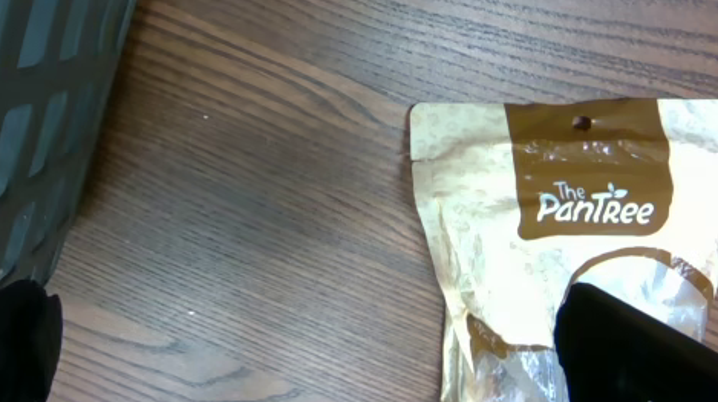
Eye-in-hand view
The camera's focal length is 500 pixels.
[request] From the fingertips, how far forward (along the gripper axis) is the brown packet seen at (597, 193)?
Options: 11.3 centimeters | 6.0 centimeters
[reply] 11.3 centimeters
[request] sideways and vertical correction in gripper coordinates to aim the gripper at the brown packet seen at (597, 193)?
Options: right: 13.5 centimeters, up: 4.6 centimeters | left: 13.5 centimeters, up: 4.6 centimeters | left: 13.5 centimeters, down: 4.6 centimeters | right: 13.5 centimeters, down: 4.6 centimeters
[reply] right: 13.5 centimeters, down: 4.6 centimeters
